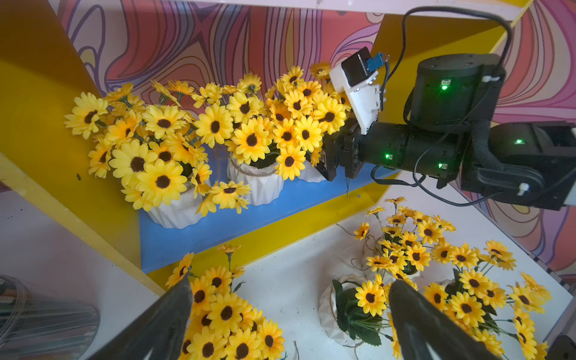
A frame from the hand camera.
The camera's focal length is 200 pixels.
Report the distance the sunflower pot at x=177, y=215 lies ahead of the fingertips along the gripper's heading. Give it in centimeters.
15.2 centimeters or so.
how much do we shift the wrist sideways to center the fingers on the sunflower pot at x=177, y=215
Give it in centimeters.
My estimate is 14.7 centimeters left.
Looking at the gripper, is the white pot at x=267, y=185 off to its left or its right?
That's left.
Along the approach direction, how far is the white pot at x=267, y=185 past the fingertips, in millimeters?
Something like 199 millimeters.
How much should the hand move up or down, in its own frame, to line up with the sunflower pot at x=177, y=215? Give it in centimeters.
You'd move 7.3 centimeters down.
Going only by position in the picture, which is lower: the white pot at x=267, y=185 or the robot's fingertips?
In the picture, the robot's fingertips appear lower than the white pot at x=267, y=185.
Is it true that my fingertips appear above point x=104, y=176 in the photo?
No.
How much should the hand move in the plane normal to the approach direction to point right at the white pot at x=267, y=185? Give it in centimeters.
It's 3.2 centimeters left and 5.7 centimeters down.
